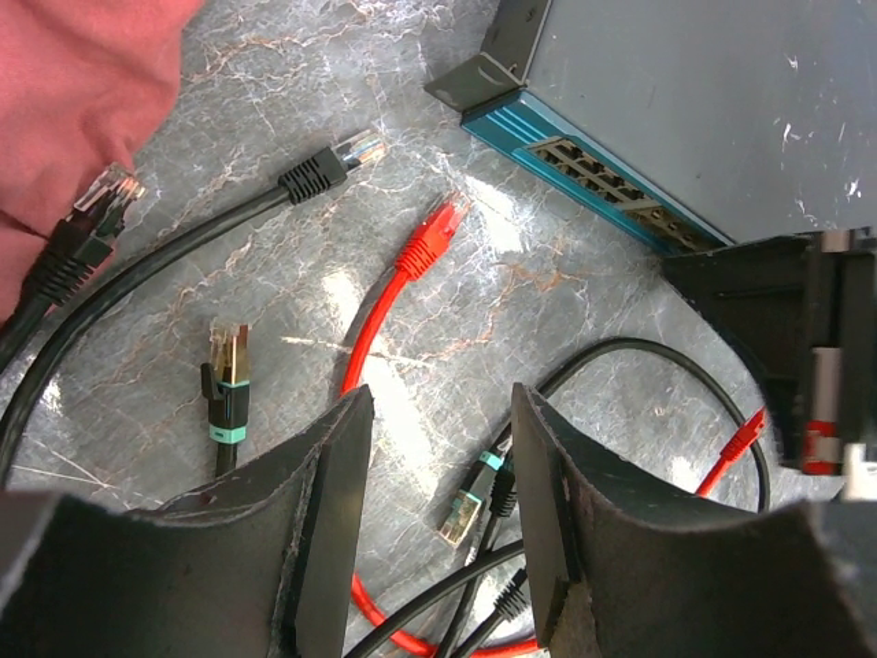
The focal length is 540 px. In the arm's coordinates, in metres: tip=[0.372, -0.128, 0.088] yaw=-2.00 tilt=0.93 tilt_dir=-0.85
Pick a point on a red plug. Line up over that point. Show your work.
Red plug: at (428, 246)
Spot straight below the gripper: (355, 369)
Offset right in the picture ~ 0.030 m
Offset up in the picture ~ 0.049 m
Picture right, in the arm's axes = (cos(yaw), sin(yaw)) = (cos(-2.00), sin(-2.00)) = (-0.416, -0.909)
Picture up, in the arm's axes = (-sin(yaw), cos(yaw)) = (0.909, -0.416)
Move = offset right * picture right + offset up * picture up = 0.030 * (-0.416, -0.909) + 0.049 * (0.909, -0.416) = (0.032, -0.048) m
Goal = tip + move = (0.372, -0.128) + (0.032, -0.048) = (0.404, -0.176) m
Distance to move = sqrt(0.032**2 + (-0.048)**2) = 0.058 m
Already lined up (within 0.02 m)? 0.058 >= 0.02, so no
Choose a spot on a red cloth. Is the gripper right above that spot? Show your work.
Red cloth: at (89, 67)
Spot straight below the gripper: (355, 369)
Offset right in the picture ~ -0.083 m
Offset up in the picture ~ 0.093 m
Picture right, in the arm's axes = (cos(yaw), sin(yaw)) = (cos(-2.00), sin(-2.00)) = (-0.416, -0.909)
Picture up, in the arm's axes = (-sin(yaw), cos(yaw)) = (0.909, -0.416)
Move = offset right * picture right + offset up * picture up = -0.083 * (-0.416, -0.909) + 0.093 * (0.909, -0.416) = (0.119, 0.037) m
Goal = tip + move = (0.372, -0.128) + (0.119, 0.037) = (0.491, -0.091) m
Distance to move = sqrt(0.119**2 + 0.037**2) = 0.125 m
Lined up (within 0.02 m)? 0.125 >= 0.02, so no
